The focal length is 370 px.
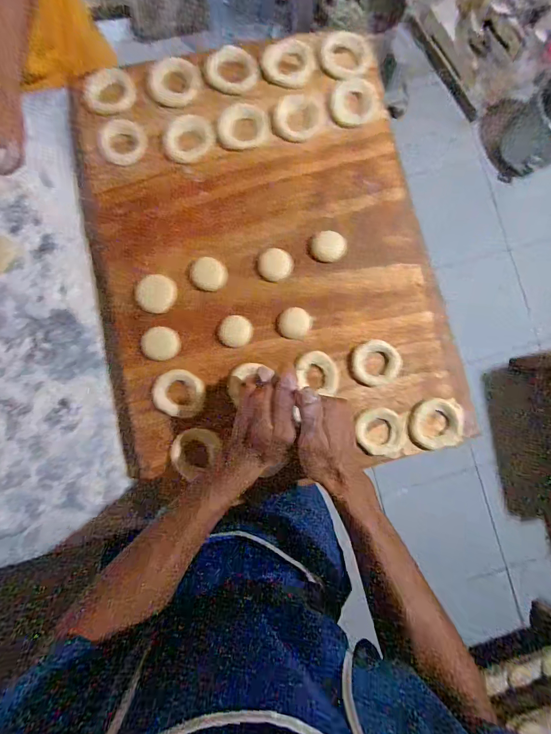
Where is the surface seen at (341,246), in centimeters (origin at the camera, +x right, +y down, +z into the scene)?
(9.0, -16.3, 50.7)

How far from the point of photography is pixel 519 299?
62.04 inches

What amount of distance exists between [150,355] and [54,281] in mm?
187

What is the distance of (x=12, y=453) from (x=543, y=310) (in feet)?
5.893

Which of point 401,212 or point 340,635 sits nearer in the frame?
point 340,635

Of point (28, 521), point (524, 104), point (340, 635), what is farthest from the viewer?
point (524, 104)

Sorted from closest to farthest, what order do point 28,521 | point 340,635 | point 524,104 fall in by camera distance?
point 340,635, point 28,521, point 524,104

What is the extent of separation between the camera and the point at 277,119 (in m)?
0.517

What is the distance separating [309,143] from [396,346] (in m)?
0.307

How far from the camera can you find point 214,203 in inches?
19.79

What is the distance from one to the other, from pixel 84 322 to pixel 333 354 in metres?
0.346

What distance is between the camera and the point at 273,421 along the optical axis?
1.188 ft

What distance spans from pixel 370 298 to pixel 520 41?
1.767m

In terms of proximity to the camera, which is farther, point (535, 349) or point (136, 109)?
point (535, 349)

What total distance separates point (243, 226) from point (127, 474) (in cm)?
37.1

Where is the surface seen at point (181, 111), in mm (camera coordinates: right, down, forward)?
(-129, -352, 514)

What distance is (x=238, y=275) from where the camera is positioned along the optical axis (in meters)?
0.497

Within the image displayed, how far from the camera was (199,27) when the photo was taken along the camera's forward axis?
1.433 m

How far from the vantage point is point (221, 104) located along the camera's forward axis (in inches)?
20.18

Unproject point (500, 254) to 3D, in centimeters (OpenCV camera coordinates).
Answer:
(96.1, -48.0, 159.5)

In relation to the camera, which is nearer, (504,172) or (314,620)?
(314,620)

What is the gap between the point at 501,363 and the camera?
1.646m

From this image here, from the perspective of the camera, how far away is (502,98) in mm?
1470
